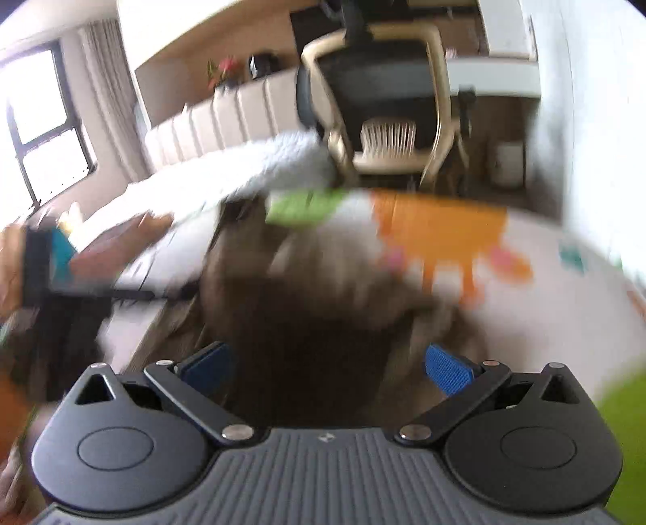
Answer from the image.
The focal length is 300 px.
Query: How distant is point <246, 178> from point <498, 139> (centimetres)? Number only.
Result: 146.7
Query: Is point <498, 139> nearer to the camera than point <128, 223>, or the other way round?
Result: point <128, 223>
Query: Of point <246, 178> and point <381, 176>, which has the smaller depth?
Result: point <246, 178>
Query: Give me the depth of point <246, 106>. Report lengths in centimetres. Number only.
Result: 137.3
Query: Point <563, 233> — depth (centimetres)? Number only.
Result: 29.1
